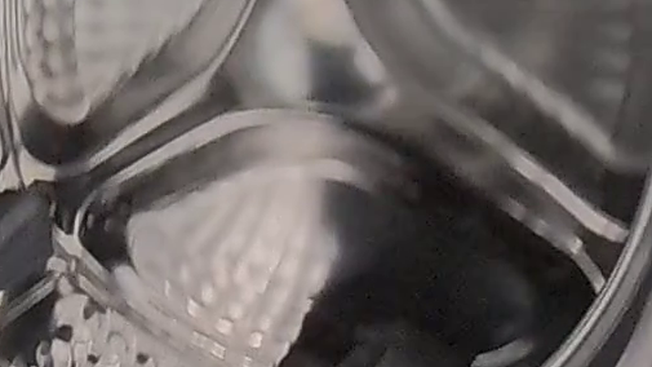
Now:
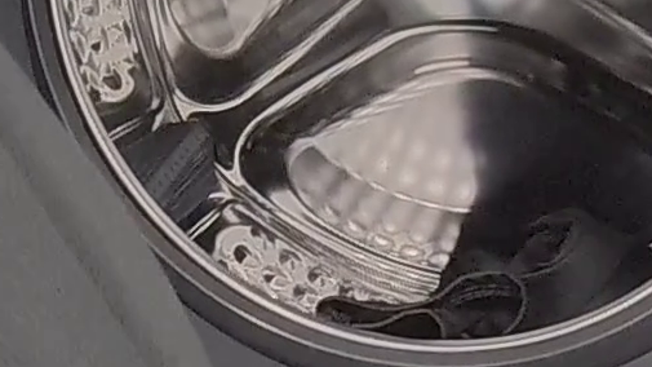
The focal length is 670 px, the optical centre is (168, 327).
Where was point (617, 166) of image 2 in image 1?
[466, 270]
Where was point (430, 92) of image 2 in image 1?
[273, 181]
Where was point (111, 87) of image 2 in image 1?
out of view
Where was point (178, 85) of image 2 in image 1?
[24, 146]
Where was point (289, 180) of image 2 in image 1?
[129, 255]
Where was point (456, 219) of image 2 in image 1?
[301, 308]
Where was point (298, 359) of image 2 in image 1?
out of view
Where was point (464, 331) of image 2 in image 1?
out of view
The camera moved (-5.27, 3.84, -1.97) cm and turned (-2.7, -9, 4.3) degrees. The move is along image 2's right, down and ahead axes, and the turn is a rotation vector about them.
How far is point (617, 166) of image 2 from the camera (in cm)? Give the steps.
In image 1: (466, 270)
Lens distortion: too large to triangulate
Depth ≈ 39.3 cm
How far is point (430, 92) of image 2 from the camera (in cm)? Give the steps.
In image 1: (273, 181)
Lens distortion: too large to triangulate
Depth ≈ 43.2 cm
